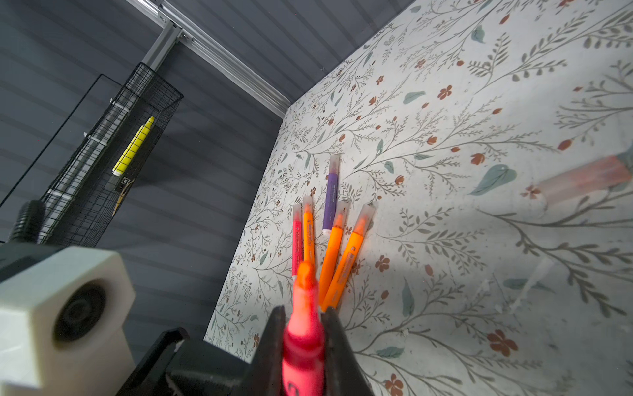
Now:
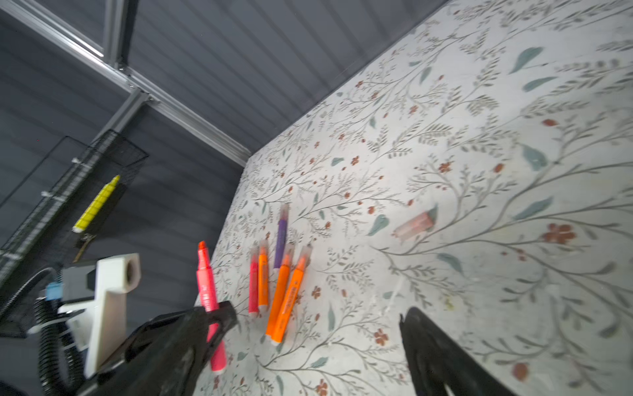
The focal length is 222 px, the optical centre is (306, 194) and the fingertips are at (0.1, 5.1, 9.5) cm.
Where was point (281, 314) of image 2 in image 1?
[333, 283]
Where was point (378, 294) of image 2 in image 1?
[496, 279]
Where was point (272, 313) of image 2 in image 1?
[321, 280]
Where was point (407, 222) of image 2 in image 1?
[560, 175]
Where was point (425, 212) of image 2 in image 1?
[606, 159]
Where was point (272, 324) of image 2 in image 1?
[322, 293]
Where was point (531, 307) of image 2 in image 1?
out of view
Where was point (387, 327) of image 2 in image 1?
[515, 331]
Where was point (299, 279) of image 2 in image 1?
[357, 244]
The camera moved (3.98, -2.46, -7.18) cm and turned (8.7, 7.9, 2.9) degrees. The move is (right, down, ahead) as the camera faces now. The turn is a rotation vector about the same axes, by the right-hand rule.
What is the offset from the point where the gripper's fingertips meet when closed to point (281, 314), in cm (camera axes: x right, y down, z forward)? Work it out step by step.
In image 1: (333, 283)
Lens distortion: small
Corrected for the turn = (333, 283) rotated by (-8.7, -7.9, -2.9) degrees = (309, 323)
Shift in x = 309 - 281 = 28 px
Pixels from centre = 309 - 306 = 3 px
Depth = (focal length · move right - pixels from centre · move ahead) / shift = (222 · 3.98 - 3 · (-7.18)) / 28 = (883.56 - (-21.54)) / 28 = 905.1 / 28 = 32.3 cm
Right of the camera ≈ -3.8 cm
Down from the camera ≈ 16.2 cm
From the fingertips = (right, down, depth) - fingertips = (-3.8, 16.2, 32.3) - (0.1, 5.1, 9.5) = (-3.9, 11.1, 22.8) cm
Between the fingers? no
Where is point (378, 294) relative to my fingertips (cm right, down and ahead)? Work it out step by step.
In image 1: (496, 279)
Lens distortion: small
Corrected for the turn = (496, 279) rotated by (-8.7, -7.9, -2.9) degrees = (463, 300)
Shift in x = 463 - 378 = 85 px
Pixels from centre = 463 - 306 = 157 px
Depth = (focal length · move right - pixels from centre · move ahead) / shift = (222 · 3.98 - 157 · (-7.18)) / 85 = (883.56 - (-1127.26)) / 85 = 2010.82 / 85 = 23.7 cm
Right of the camera ≈ 7.7 cm
Down from the camera ≈ 9.9 cm
From the fingertips = (right, down, depth) - fingertips = (7.7, 9.9, 23.7) - (0.1, 5.1, 9.5) = (7.6, 4.8, 14.2) cm
Between the fingers? no
